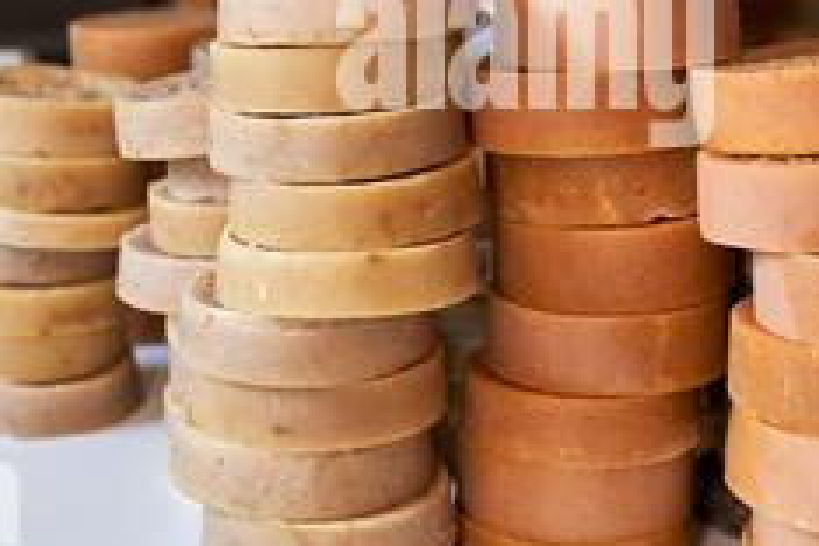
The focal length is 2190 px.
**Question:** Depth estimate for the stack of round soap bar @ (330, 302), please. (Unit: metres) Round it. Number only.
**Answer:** 0.62

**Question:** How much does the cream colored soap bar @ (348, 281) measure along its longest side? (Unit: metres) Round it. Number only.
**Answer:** 0.07

